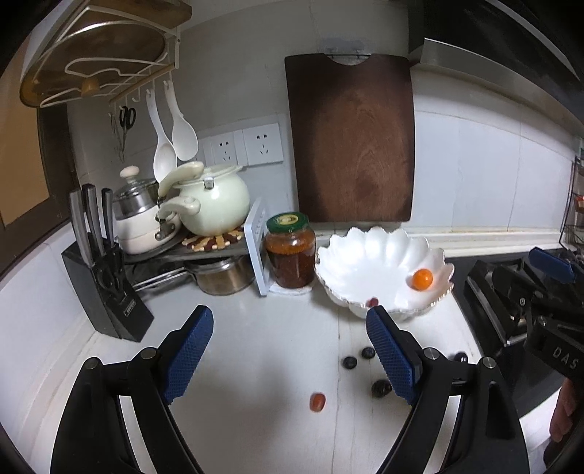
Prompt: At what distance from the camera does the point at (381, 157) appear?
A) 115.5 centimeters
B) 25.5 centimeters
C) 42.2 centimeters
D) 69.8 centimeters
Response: C

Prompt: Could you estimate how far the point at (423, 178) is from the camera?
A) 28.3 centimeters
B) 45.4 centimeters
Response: B

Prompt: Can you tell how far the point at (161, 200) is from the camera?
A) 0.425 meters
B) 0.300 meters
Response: A

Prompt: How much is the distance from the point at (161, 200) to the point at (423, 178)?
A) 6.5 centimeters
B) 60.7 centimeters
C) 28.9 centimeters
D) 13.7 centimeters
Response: B

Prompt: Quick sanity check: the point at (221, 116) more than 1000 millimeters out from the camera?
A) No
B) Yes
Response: A

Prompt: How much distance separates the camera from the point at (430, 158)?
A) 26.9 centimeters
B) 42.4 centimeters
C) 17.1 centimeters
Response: B

